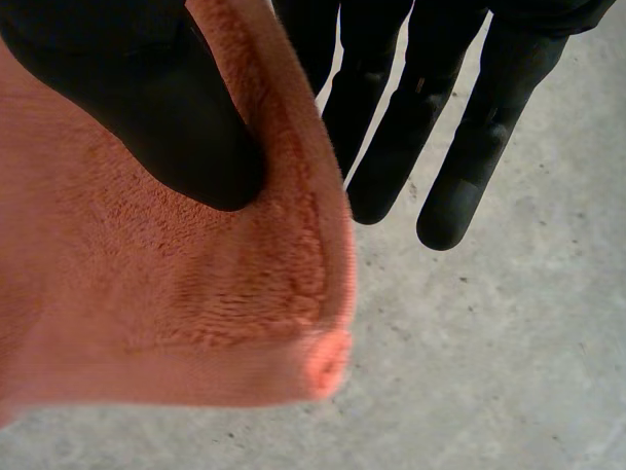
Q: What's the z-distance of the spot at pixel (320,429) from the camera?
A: 56.8 cm
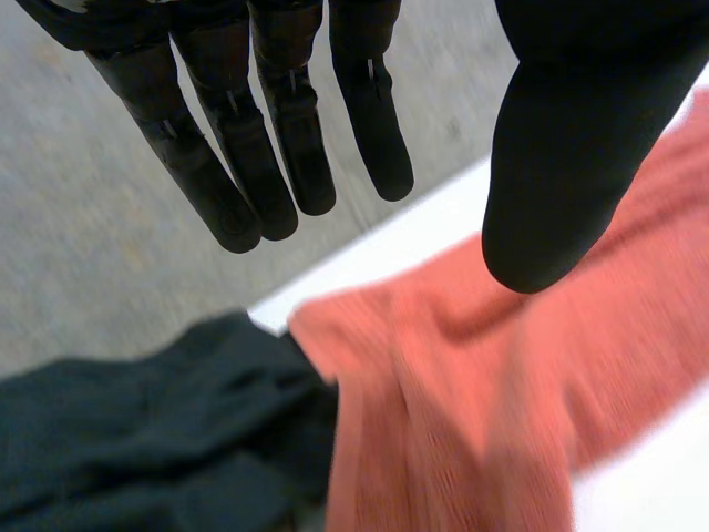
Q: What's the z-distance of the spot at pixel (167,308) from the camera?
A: 61.9 cm
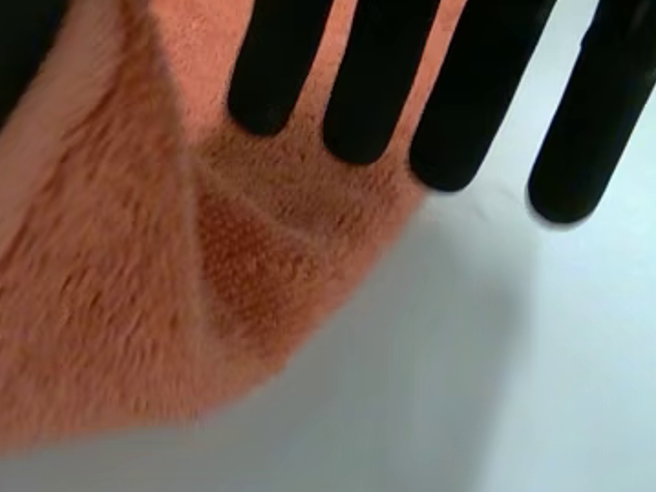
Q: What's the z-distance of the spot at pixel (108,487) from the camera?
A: 11.7 cm
